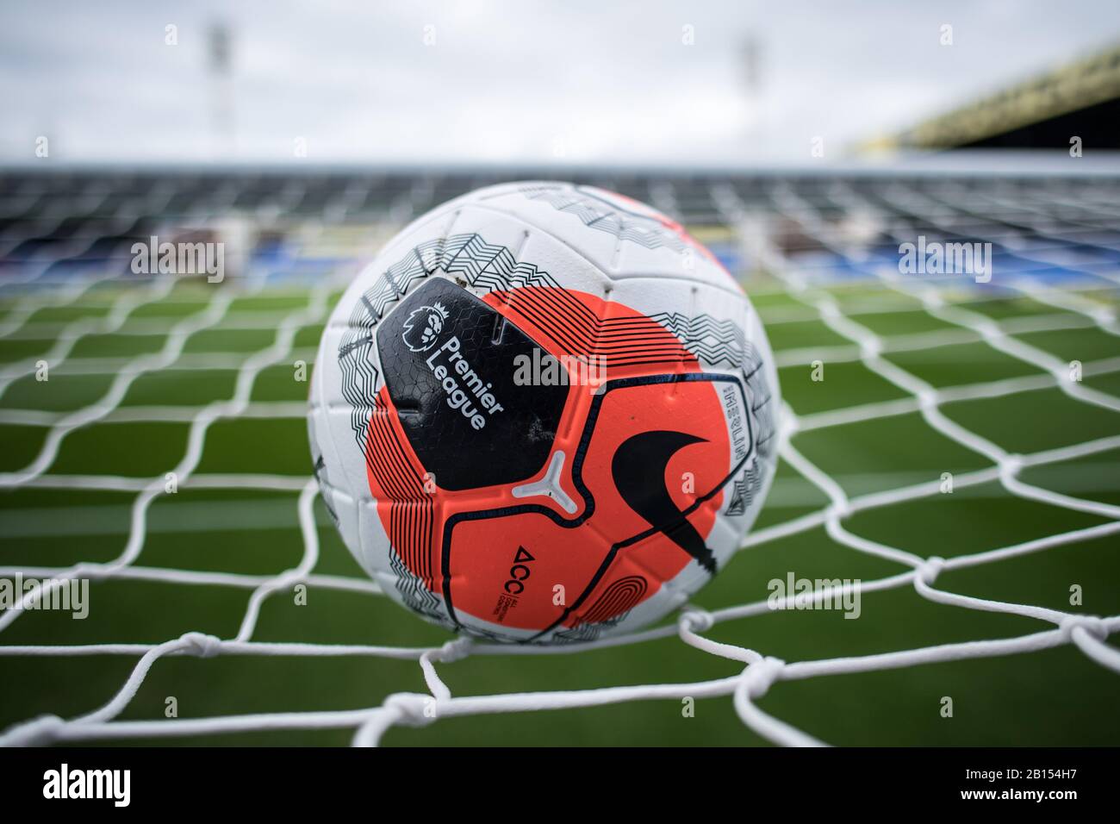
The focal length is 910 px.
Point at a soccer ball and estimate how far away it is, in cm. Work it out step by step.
Position in the image: (544, 415)
Opposite edges: (312, 452), (775, 377)
Size in the image = √((775 - 312)² + (452 - 377)²) = 469 px
Real size ≈ 21.8 cm
Distance = focal length · real size / size in the image = 910 · 21.8 / 469 = 42.3 cm
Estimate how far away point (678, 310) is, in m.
0.432
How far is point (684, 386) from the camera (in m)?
0.423
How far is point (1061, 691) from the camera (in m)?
0.492
